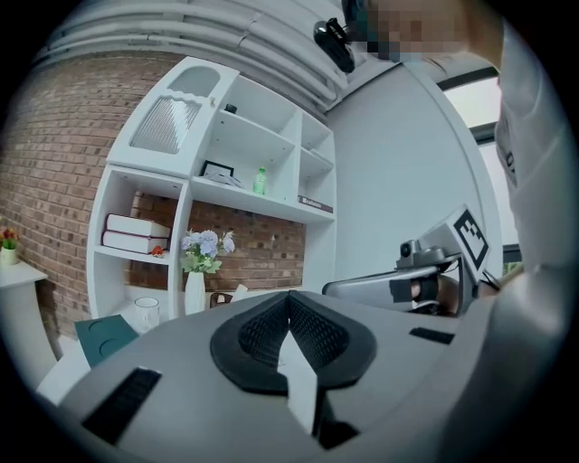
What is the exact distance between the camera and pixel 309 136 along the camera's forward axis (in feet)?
2.86

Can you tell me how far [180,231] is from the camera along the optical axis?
1.175 ft

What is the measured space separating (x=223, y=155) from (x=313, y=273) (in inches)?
33.40

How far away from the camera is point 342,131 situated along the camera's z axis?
110.7 centimetres

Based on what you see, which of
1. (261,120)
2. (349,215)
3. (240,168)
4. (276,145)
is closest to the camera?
(276,145)

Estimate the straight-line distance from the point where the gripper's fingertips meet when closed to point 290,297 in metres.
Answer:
0.01

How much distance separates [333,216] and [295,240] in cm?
32.9

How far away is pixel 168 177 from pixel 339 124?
5.001ft

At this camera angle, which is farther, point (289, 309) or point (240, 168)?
point (240, 168)

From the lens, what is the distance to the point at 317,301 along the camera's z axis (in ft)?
0.28

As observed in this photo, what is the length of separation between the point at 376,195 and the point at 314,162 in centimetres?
45.5

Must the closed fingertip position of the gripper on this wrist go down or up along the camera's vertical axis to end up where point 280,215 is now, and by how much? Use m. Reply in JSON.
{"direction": "up", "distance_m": 0.110}

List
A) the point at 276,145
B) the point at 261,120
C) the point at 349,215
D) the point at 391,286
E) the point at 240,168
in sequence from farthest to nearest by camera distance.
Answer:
1. the point at 349,215
2. the point at 261,120
3. the point at 240,168
4. the point at 276,145
5. the point at 391,286

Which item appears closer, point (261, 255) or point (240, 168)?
point (240, 168)

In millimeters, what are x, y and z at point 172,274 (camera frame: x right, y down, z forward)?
(-323, 139, 308)

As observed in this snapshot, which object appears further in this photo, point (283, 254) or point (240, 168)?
point (283, 254)

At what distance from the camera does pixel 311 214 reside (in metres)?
0.67

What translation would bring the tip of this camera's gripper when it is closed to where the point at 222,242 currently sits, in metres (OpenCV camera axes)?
(-0.242, 0.009, 0.358)

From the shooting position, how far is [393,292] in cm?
8.3

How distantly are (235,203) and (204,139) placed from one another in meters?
0.29

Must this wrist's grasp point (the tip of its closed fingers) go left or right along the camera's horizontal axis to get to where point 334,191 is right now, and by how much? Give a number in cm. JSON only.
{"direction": "right", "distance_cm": 26.8}

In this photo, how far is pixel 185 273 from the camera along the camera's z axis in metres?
0.56

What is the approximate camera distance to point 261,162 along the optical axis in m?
0.76

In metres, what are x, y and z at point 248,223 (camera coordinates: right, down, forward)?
(-0.218, -0.011, 0.763)

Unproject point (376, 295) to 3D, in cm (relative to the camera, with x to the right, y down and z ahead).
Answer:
(7.0, 5.4, 8.8)

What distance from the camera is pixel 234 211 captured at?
0.72m

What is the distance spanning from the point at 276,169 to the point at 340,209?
0.59m
